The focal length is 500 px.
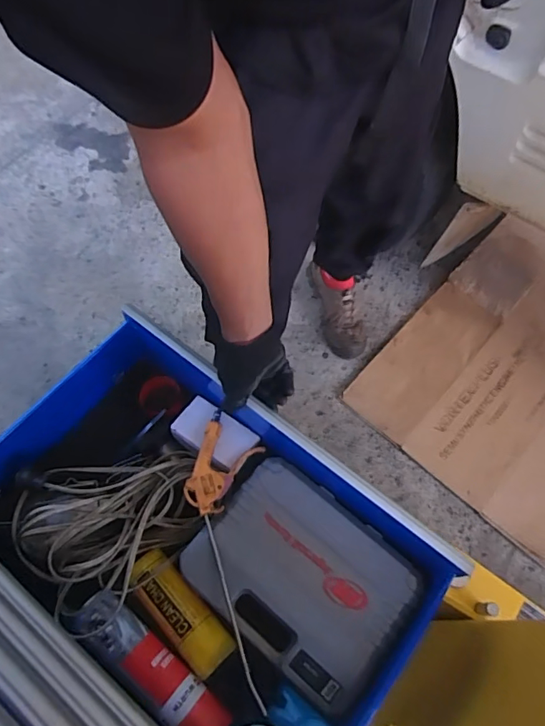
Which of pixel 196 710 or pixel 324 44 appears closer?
pixel 324 44

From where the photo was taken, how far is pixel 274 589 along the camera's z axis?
2.021 ft

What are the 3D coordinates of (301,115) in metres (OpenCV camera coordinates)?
(0.028, -0.242, 0.500)

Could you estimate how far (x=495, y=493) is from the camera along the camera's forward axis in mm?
1122

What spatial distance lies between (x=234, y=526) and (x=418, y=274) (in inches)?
38.90

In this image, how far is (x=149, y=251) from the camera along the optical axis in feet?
4.50

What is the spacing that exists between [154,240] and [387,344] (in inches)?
27.44

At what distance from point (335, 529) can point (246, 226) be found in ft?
1.38

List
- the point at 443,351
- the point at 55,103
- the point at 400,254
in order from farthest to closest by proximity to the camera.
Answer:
1. the point at 55,103
2. the point at 400,254
3. the point at 443,351

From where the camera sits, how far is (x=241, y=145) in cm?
40.3

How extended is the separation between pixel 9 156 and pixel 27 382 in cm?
84.4

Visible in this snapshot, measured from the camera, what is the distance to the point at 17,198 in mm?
1481

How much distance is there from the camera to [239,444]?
72.9 centimetres

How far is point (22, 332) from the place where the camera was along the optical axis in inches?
49.21

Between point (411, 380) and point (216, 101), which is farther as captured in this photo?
point (411, 380)

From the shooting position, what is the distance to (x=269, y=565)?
630 millimetres

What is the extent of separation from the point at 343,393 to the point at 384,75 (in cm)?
80.9

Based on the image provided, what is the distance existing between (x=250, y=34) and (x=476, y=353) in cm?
104.7

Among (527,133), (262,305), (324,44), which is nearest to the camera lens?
(324,44)

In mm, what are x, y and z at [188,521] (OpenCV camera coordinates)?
(-121, 228, 703)

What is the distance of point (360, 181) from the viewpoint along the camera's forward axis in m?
0.79

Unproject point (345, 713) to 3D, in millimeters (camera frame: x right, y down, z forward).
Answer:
(84, 407, 564)

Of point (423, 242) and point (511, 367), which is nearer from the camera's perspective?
point (511, 367)
